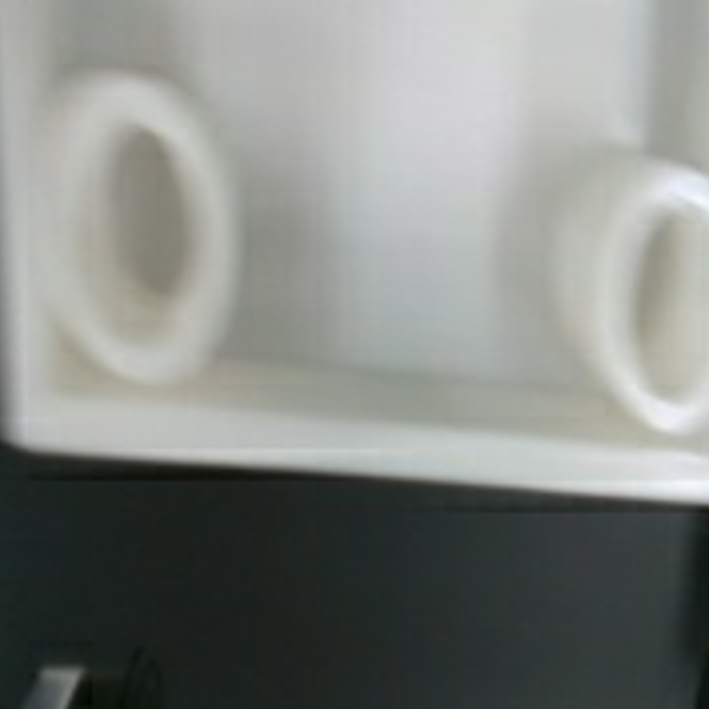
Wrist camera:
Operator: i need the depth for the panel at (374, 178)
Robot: It's 16.1 cm away.
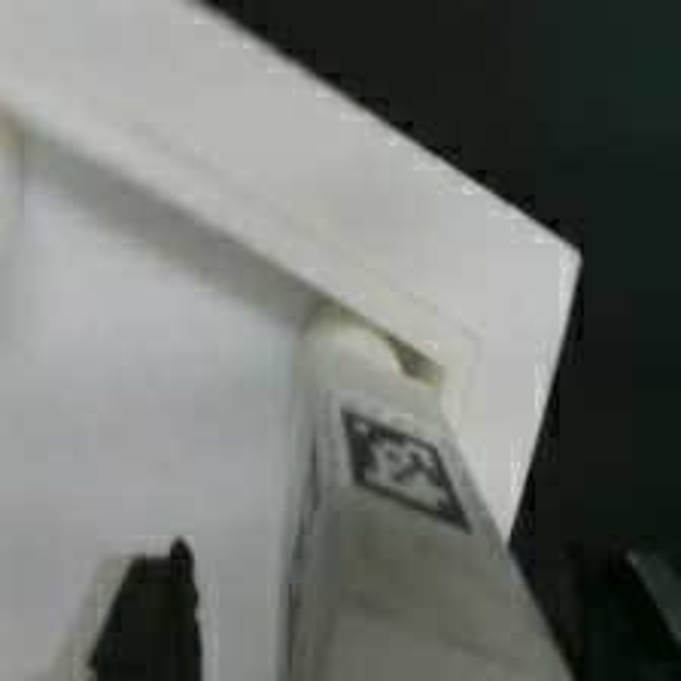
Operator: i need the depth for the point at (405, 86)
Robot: It's 14.1 cm away.
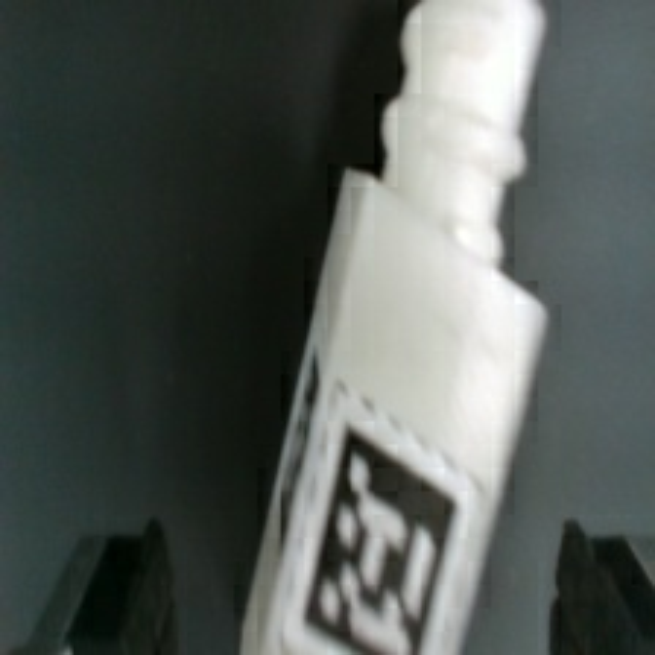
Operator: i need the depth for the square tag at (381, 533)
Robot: It's 7.5 cm away.
